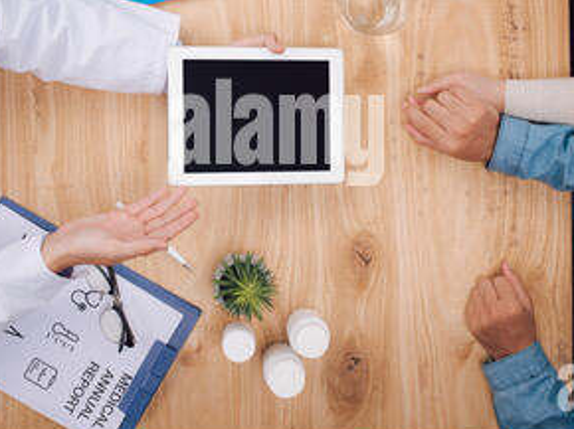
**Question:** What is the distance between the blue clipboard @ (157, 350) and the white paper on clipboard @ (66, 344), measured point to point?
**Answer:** They're about 14cm apart.

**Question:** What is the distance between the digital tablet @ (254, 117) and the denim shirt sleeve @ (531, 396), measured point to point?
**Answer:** They're about 58cm apart.

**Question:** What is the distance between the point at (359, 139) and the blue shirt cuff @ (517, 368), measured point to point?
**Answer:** They're about 41cm apart.

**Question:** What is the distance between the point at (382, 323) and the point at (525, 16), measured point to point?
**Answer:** They're about 51cm apart.

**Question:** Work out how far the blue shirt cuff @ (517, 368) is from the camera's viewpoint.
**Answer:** About 91cm from the camera.

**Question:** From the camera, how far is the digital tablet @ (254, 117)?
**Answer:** It's 81cm away.

